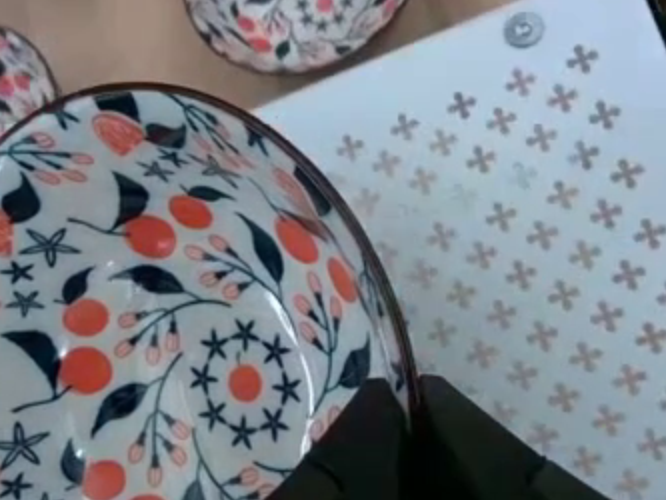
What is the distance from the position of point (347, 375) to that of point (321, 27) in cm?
27.1

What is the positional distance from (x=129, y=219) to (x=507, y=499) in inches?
4.34

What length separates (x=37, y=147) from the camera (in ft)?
0.46

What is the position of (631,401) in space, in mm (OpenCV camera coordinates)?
(77, 39, 165)

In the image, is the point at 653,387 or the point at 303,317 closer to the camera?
the point at 303,317

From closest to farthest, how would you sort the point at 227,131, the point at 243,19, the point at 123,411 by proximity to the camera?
the point at 227,131
the point at 123,411
the point at 243,19

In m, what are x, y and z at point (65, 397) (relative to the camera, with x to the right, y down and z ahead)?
(-0.066, 0.036, 0.155)

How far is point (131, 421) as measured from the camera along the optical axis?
0.499ft

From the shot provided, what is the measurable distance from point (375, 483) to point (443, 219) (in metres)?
0.12

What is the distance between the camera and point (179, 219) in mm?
146

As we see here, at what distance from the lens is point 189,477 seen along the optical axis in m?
0.14

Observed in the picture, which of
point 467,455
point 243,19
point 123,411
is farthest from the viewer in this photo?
point 243,19

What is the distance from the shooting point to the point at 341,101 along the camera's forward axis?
0.20 meters

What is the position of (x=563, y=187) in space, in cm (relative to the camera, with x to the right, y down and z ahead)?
(6.3, -1.7, 18.0)

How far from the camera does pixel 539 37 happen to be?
0.612ft

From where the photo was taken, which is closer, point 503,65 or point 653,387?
point 653,387

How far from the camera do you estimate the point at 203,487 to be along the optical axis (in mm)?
144

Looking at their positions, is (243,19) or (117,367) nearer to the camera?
(117,367)

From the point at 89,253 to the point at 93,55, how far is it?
29.7cm

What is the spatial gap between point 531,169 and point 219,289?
94 millimetres

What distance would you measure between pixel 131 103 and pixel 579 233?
0.390ft

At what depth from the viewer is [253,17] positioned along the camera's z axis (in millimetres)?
353

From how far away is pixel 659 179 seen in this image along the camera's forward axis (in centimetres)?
17.3
